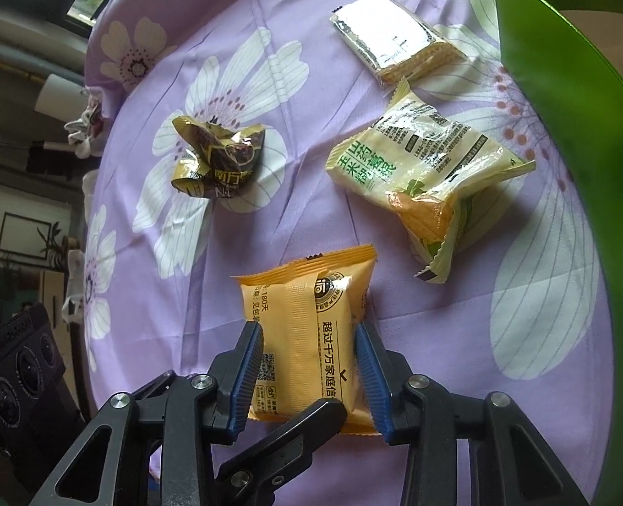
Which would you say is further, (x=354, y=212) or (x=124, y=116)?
(x=124, y=116)

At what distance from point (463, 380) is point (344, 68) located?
0.690 ft

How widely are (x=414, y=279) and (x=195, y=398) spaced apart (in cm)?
10.8

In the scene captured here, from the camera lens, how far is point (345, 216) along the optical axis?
0.156 meters

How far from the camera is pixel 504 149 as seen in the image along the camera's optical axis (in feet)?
0.314

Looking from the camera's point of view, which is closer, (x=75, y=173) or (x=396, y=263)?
(x=396, y=263)

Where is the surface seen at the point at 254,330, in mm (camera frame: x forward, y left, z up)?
(110, 23, -31)

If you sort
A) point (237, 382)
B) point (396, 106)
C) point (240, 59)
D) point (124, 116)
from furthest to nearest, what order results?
point (124, 116) > point (240, 59) > point (396, 106) > point (237, 382)

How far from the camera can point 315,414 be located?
0.298ft

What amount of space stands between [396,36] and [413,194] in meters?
0.118

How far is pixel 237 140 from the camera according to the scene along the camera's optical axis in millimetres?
190

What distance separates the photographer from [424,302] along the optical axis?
0.125m

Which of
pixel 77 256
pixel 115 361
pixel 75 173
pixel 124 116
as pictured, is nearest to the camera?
pixel 115 361

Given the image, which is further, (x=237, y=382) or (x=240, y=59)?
(x=240, y=59)

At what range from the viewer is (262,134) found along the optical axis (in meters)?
0.202

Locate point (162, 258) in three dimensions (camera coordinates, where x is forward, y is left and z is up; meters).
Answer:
(0.243, 0.142, -0.005)

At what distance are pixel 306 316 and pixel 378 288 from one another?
41mm

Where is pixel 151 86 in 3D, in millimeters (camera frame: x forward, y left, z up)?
(365, 273, 286)

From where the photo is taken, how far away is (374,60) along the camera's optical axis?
0.142 meters

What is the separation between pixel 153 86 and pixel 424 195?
0.477 m

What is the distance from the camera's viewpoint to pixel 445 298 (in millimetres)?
120

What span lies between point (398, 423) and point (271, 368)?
2.90 inches

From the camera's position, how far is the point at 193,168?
0.542 ft
